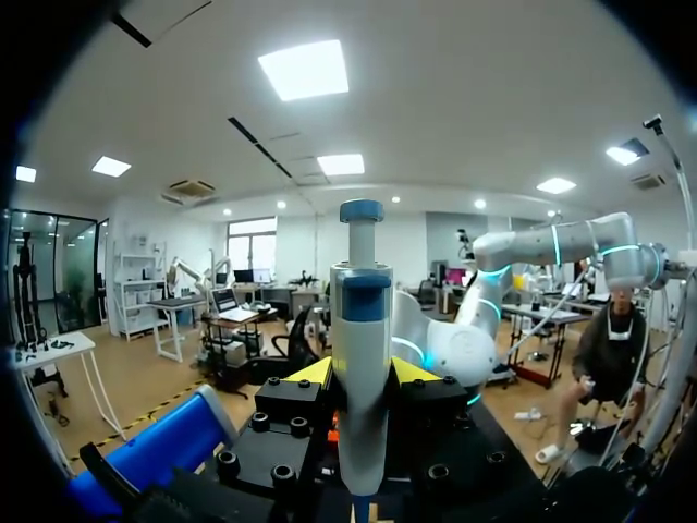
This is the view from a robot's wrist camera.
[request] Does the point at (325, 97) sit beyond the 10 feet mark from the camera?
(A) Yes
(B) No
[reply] (B)
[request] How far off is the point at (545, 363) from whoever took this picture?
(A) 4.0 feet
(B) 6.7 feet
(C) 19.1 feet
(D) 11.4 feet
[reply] (B)
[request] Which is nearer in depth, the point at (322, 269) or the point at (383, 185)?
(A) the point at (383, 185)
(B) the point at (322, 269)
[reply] (A)
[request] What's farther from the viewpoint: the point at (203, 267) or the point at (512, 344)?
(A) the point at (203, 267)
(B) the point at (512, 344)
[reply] (A)
